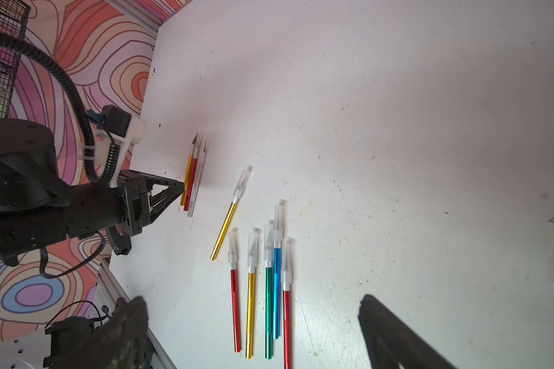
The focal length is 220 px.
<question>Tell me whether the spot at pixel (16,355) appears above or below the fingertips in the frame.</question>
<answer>below</answer>
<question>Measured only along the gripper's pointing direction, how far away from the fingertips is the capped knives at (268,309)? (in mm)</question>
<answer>110</answer>
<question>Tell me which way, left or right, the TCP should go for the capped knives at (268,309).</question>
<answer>right</answer>
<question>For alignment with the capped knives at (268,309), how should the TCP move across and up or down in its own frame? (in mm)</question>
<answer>right by 15; down by 156</answer>
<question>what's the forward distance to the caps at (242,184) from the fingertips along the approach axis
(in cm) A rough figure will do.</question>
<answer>24</answer>
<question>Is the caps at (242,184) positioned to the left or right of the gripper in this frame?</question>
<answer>left</answer>
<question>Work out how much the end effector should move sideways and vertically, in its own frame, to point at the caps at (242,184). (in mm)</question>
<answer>left by 22; down by 62</answer>
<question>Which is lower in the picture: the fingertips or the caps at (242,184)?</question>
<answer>the fingertips</answer>
